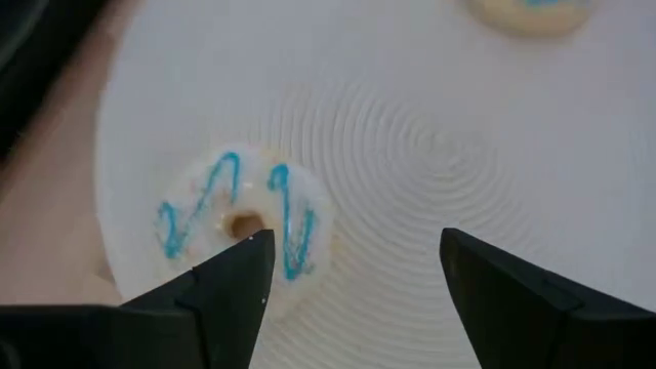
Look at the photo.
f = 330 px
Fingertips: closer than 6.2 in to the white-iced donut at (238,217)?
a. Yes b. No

a.

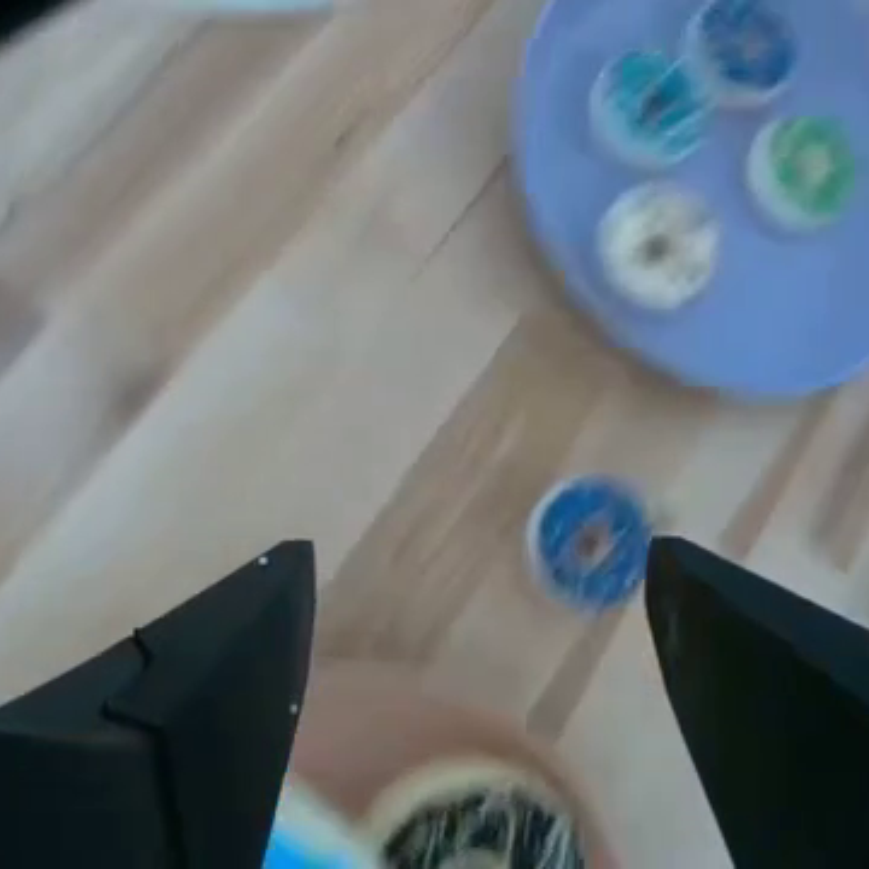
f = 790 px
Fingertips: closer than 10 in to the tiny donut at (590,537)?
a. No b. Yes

b.

